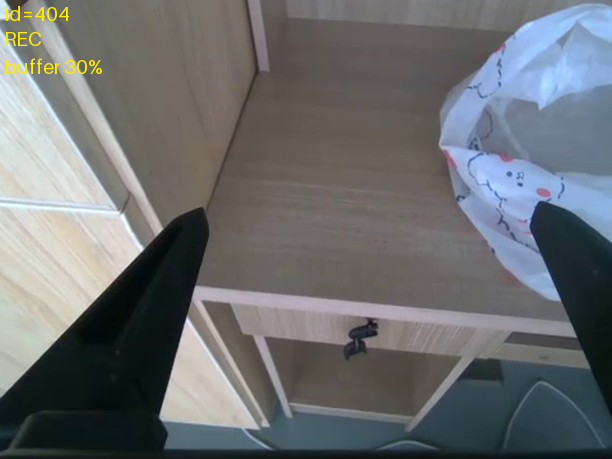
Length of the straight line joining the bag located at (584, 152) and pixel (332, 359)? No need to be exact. That's roughly 25 inches.
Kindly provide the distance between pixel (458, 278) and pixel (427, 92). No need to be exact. ~11 inches
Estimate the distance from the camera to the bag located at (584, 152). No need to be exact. Approximately 18 inches.
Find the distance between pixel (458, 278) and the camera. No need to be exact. Maybe 15 inches.
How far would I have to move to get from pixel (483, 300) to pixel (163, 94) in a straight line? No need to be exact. Somewhere around 13 inches.
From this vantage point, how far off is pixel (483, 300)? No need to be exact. Roughly 15 inches from the viewpoint.
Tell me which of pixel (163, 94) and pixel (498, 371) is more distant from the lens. Pixel (498, 371) is deeper.
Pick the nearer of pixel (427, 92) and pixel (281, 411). Pretty sure it's pixel (427, 92).
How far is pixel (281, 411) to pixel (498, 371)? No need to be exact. It's about 22 inches.
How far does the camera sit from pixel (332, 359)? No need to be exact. I'd estimate 36 inches.
